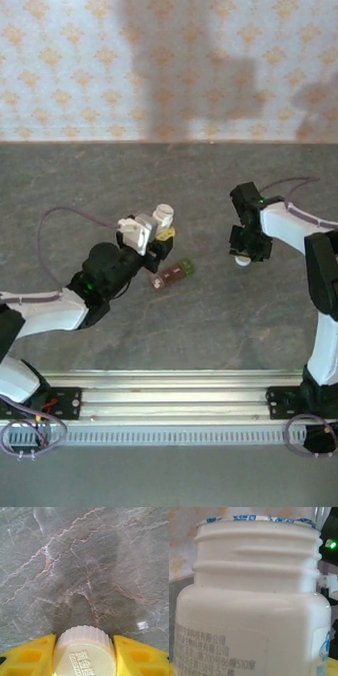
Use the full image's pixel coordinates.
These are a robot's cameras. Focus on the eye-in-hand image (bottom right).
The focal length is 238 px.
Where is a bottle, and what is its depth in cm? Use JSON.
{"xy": [252, 617], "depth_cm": 5.2}
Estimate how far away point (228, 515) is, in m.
0.595
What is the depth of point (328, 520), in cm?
22.2
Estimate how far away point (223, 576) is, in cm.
5.6
